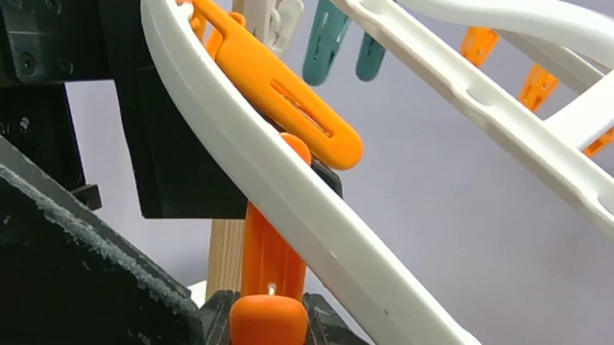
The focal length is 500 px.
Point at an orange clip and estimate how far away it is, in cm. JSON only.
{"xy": [268, 317], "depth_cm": 10.1}
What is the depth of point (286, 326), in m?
0.10
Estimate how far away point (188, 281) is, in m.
0.89
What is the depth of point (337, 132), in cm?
14.9
